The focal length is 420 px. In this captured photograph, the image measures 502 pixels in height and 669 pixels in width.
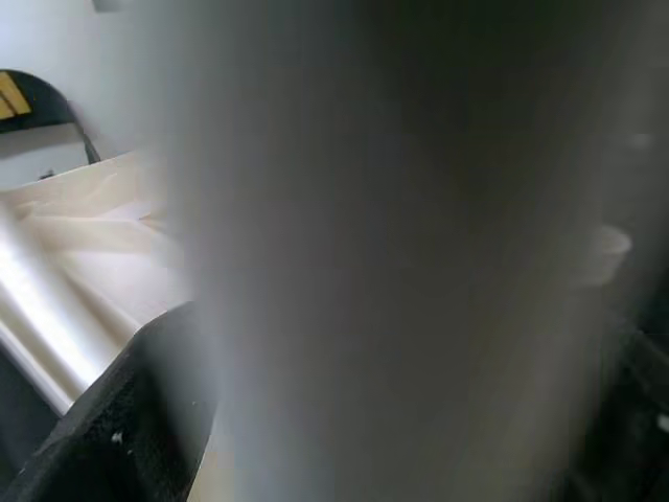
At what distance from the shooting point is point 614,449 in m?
0.068

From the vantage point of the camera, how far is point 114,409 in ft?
0.207

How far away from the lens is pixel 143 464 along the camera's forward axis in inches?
2.65

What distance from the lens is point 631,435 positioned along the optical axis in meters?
0.066

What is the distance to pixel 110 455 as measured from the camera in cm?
6.1

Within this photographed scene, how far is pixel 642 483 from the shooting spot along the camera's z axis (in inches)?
2.49

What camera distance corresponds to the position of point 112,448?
0.062 m

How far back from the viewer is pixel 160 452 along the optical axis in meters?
0.071

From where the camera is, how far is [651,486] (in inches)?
2.39
